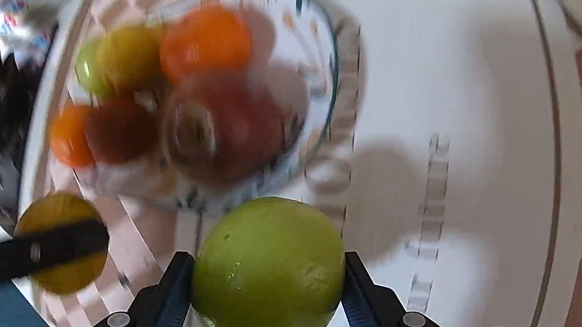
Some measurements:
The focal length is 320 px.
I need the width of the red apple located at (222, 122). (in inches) 2.5
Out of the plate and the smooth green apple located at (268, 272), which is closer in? smooth green apple
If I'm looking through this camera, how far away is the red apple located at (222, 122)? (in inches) 5.8
